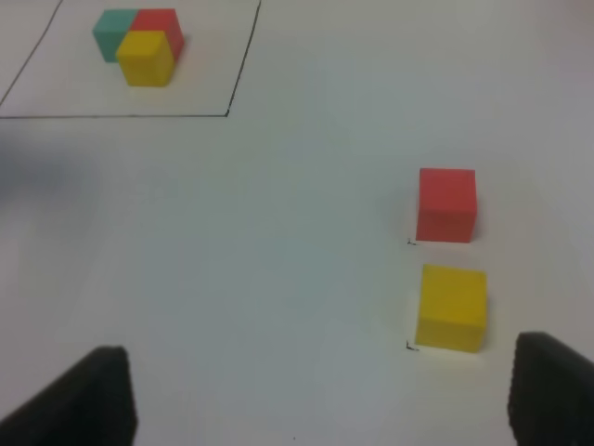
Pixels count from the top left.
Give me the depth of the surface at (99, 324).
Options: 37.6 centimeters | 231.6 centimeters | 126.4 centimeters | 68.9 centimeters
37.6 centimeters

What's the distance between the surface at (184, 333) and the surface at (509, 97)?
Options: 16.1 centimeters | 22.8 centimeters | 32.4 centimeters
32.4 centimeters

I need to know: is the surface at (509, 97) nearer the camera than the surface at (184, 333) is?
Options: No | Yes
No

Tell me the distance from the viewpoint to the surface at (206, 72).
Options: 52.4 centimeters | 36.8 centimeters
52.4 centimeters

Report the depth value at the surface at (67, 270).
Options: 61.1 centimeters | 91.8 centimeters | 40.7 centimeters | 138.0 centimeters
40.7 centimeters

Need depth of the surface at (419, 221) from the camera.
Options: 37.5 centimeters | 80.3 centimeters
37.5 centimeters

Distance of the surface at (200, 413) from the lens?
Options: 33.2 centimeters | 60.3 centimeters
33.2 centimeters

